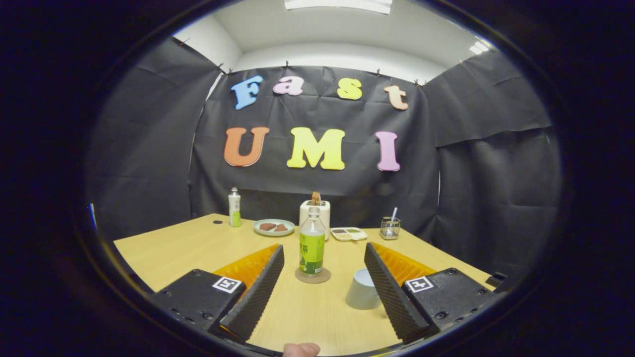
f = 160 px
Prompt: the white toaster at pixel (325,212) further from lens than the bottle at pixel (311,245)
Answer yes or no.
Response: Yes.

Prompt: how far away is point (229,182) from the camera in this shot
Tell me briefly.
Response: 89.4cm from the camera.

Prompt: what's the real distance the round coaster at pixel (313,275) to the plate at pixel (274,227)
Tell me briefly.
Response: The distance is about 46.7cm.

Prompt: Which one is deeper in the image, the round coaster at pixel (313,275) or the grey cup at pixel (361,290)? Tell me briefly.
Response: The round coaster, by depth.

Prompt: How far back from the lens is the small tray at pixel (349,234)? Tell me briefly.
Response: Roughly 68.2cm from the viewpoint.

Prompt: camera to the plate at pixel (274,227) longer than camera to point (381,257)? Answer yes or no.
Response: Yes.

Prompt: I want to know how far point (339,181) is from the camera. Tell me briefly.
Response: I'd say 94.1cm.

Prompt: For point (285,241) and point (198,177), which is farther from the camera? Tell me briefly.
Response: Farther: point (198,177)

